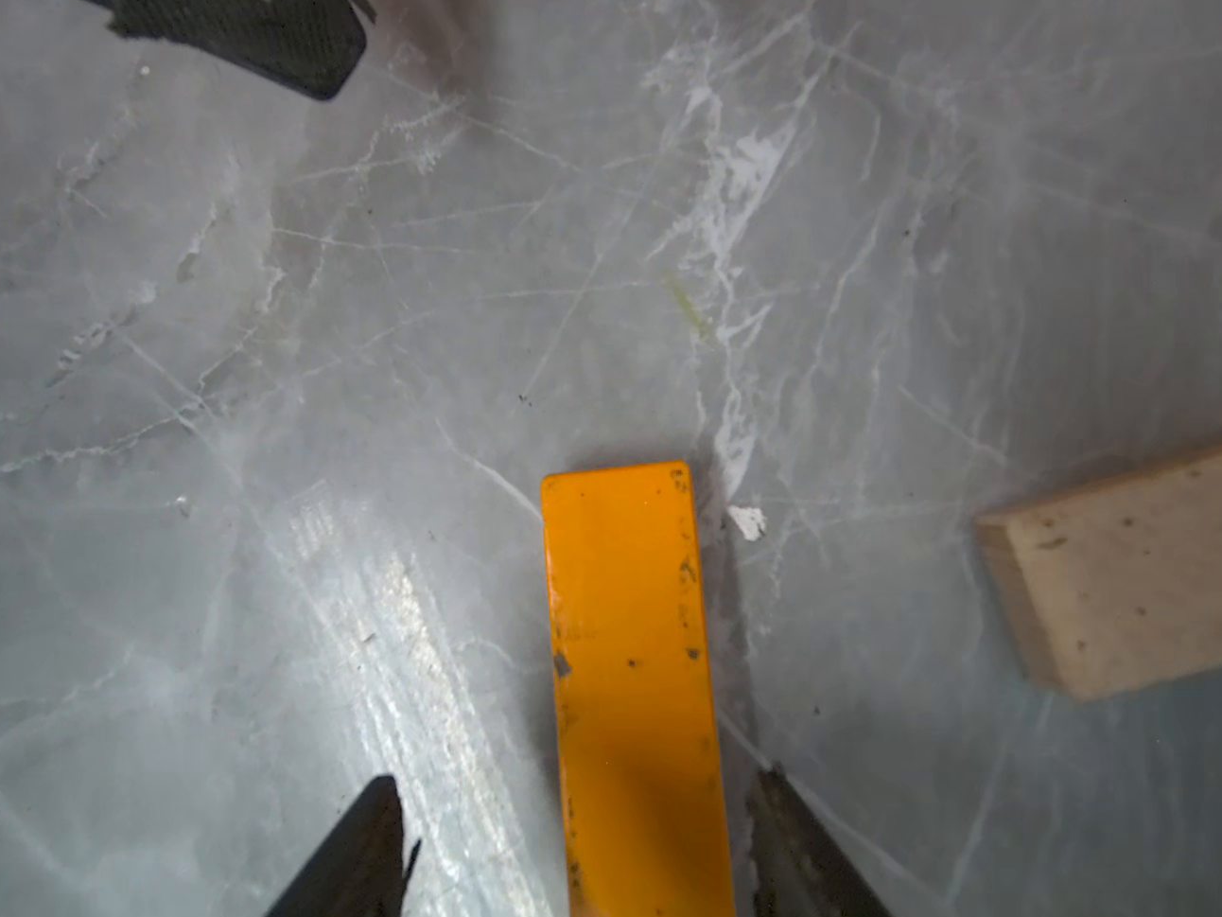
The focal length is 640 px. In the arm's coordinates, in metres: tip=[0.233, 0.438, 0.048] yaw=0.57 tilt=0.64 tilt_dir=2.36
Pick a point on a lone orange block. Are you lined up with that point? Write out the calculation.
Lone orange block: at (629, 680)
Going straight down, the gripper lands at: (598, 774)
Offset right in the image ≈ 0.005 m
Offset up in the image ≈ 0.016 m
Image right, in the arm's axes = (cos(yaw), sin(yaw)) = (cos(0.57), sin(0.57)) = (0.842, 0.540)
Image up, in the arm's axes = (-sin(yaw), cos(yaw)) = (-0.540, 0.842)
Move = offset right * image right + offset up * image up = 0.005 * (0.842, 0.540) + 0.016 * (-0.540, 0.842) = (-0.004, 0.016) m
New position = tip + move = (0.233, 0.438) + (-0.004, 0.016) = (0.229, 0.454) m
Distance to move = sqrt((-0.004)^2 + 0.016^2) = 0.016 m
Lined up (within 0.02 m)? 0.016 < 0.02, so yes
